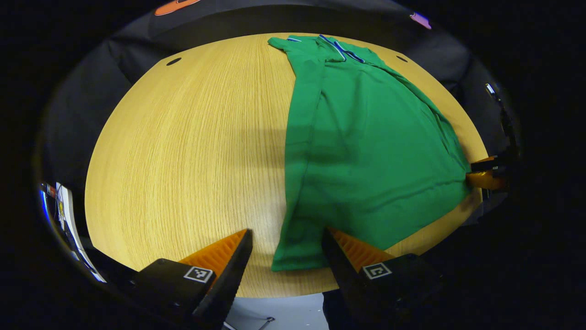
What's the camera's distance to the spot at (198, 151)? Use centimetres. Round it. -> 15
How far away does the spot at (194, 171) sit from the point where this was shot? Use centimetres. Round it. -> 14
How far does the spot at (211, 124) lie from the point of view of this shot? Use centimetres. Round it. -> 16
